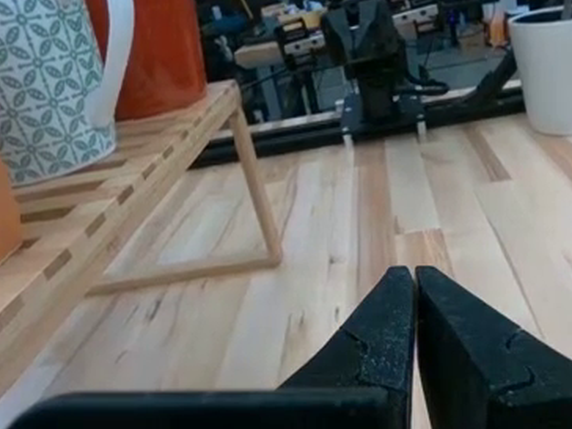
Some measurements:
the white pot seen at <568, 63> observed depth	57.9 cm
Distance (the white pot seen at <568, 63>, the spot at pixel <40, 362>)	64.2 cm
the spot at pixel <82, 315> camera distance	51.4 cm
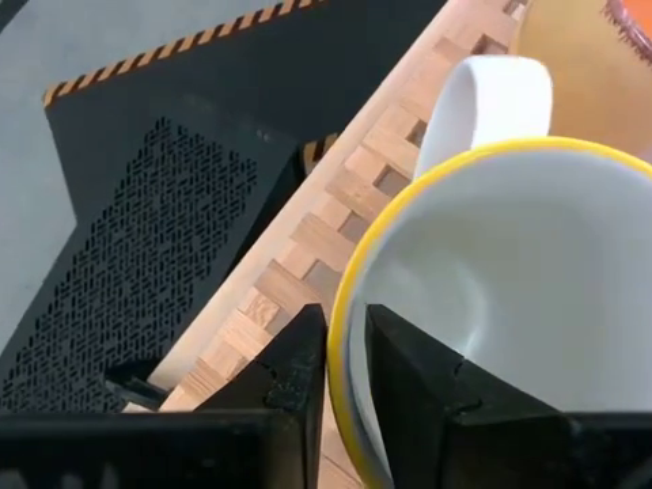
the black panel seen at <139, 245> observed depth	61.8 cm
Distance (the spot at pixel <131, 330>, the black panel seen at <139, 245>)	12.1 cm
the spot at pixel <131, 194> camera distance	63.5 cm
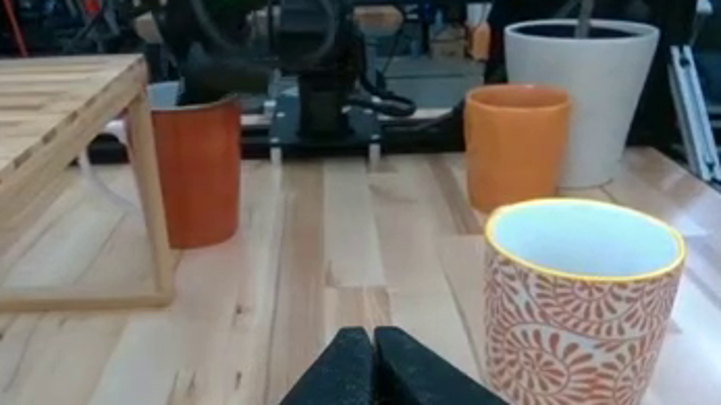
the spot at pixel <107, 304> observed depth	48.0 cm
Distance (the orange-red mug seen at <194, 169>, the spot at pixel <645, 125>)	57.2 cm
the spot at pixel <246, 90> camera distance	52.9 cm
